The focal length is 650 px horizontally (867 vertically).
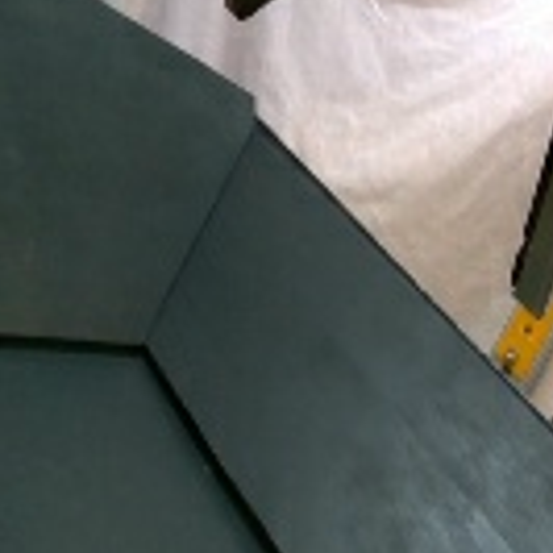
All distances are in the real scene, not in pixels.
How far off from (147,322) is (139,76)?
0.153 m

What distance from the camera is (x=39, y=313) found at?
46.6 cm

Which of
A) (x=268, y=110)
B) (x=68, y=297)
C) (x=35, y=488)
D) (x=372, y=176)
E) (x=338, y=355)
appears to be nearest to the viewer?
(x=35, y=488)

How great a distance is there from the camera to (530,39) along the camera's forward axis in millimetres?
594

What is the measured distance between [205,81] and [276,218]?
0.391ft

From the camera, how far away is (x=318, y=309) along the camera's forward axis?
540 mm

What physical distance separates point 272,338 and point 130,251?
0.406ft

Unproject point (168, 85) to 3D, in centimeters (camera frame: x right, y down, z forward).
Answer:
(-9.3, -12.6, 57.6)

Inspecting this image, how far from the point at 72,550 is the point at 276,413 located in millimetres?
175

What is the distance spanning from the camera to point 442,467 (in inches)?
18.22

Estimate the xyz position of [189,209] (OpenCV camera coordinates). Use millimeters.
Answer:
(-76, -45, 586)

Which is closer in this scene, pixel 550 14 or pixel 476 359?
pixel 476 359

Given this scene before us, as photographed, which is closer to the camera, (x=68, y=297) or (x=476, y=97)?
(x=68, y=297)

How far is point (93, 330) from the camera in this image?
0.500 metres

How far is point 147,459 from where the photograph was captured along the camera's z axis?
1.488ft

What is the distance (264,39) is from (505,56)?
0.303 metres

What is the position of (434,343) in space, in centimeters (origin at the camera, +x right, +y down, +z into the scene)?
(12.8, 4.0, 51.7)

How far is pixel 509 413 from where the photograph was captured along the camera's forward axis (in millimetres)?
481

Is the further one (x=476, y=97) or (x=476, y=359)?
(x=476, y=97)

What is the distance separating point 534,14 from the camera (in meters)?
0.601

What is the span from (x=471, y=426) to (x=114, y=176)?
1.018 feet

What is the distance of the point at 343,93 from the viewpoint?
28.05 inches

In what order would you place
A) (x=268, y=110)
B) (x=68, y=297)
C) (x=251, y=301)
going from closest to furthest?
1. (x=68, y=297)
2. (x=251, y=301)
3. (x=268, y=110)
